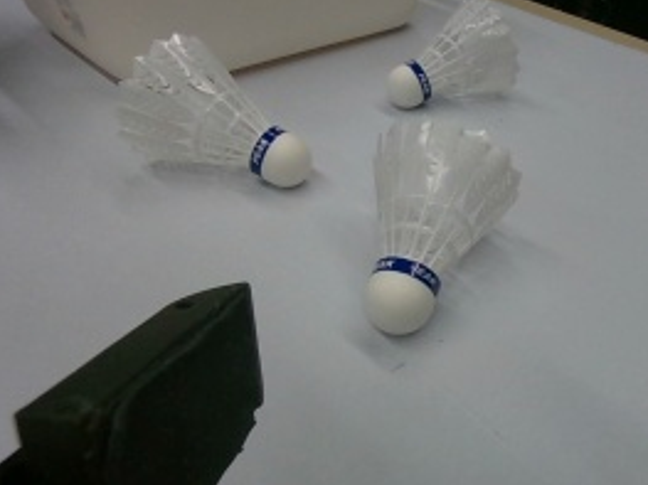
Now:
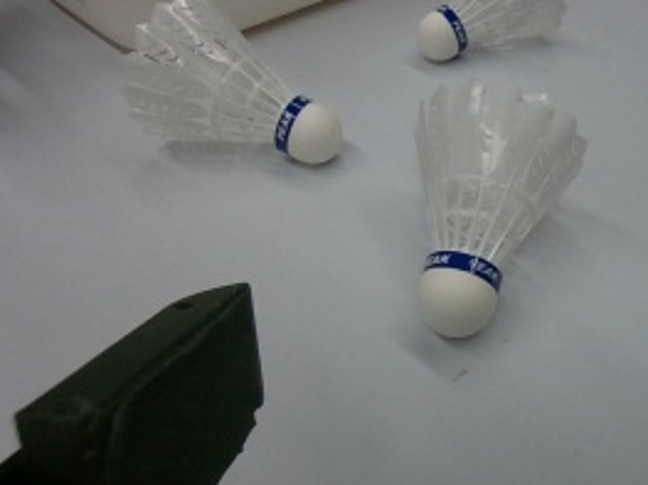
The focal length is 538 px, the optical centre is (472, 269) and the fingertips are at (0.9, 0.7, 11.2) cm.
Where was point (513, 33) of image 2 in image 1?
[473, 87]
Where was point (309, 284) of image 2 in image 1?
[270, 287]
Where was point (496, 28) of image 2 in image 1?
[458, 82]
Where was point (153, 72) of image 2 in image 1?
[145, 97]
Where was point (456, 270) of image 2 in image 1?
[398, 273]
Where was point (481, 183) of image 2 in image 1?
[425, 201]
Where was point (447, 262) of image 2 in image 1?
[391, 266]
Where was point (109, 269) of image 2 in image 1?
[89, 270]
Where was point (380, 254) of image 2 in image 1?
[336, 265]
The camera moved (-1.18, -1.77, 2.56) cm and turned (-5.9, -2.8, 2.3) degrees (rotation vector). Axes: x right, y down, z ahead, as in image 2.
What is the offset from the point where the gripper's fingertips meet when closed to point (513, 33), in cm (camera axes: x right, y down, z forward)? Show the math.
In image 1: (473, 87)
Lens distortion: small
Corrected for the turn = (473, 87) rotated by (5.9, 2.8, -2.3) degrees = (491, 22)
Disparity in x = 491 − 513 = -22 px
Pixels from centre = 491 − 472 = 19 px
Depth = (focal length × move right − pixels from centre × move ahead) ÷ disparity = (538 × (-1.18) − 19 × 2.56) ÷ (-22) = (-634.84 − 48.64) ÷ (-22) = -683.48 ÷ (-22) = 31.1 cm
Right of the camera ≈ 2.4 cm
Down from the camera ≈ -13.8 cm
Offset = (right, down, depth) − fingertips = (2.4, -13.8, 31.1) − (0.9, 0.7, 11.2) = (1.5, -14.5, 19.9) cm
Between the fingers? no
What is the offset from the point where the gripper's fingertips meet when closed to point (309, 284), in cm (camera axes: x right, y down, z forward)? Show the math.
In image 1: (270, 287)
Lens distortion: small
Corrected for the turn = (270, 287) rotated by (5.9, 2.8, -2.3) degrees = (299, 239)
Disparity in y = 239 − 284 = -45 px
Pixels from centre = 239 − 269 = -30 px
Depth = (focal length × move down − pixels from centre × move ahead) ÷ disparity = (538 × (-1.77) − (-30) × 2.56) ÷ (-45) = (-952.26 − (-76.8)) ÷ (-45) = -875.46 ÷ (-45) = 19.5 cm
Right of the camera = (x − centre x) × depth ÷ focal length = (309 − 472) × 19.5 ÷ 538 = -5.9 cm
Down from the camera = (y − centre y) × depth ÷ focal length = (284 − 269) × 19.5 ÷ 538 = 0.5 cm
Offset = (right, down, depth) − fingertips = (-5.9, 0.5, 19.5) − (0.9, 0.7, 11.2) = (-6.8, -0.2, 8.3) cm
Between the fingers? no
